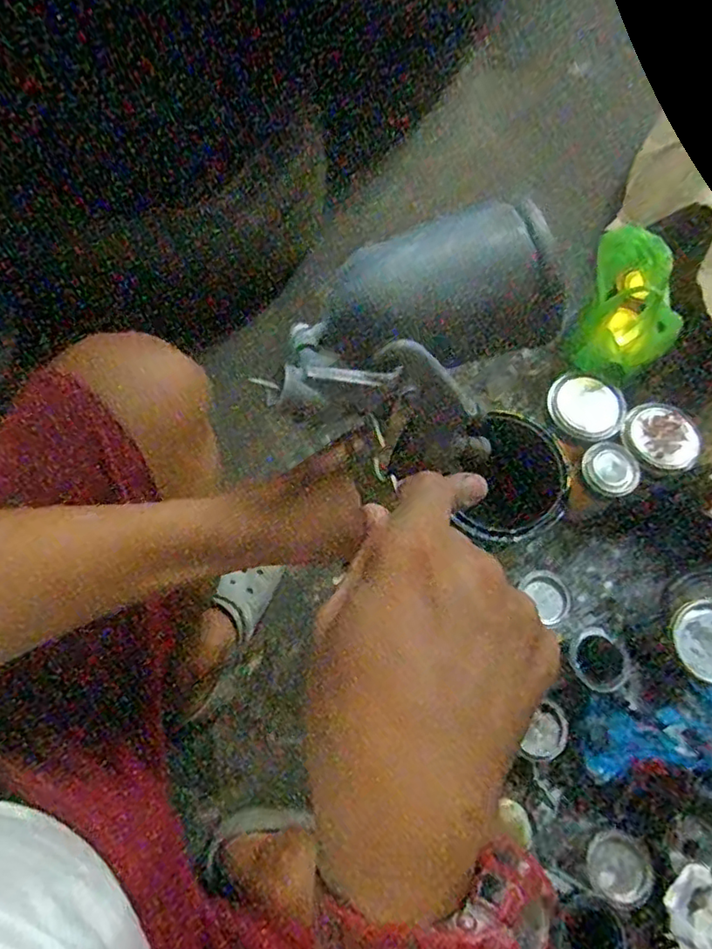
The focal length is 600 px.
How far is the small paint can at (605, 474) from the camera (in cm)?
81.3
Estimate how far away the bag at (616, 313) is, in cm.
83.2
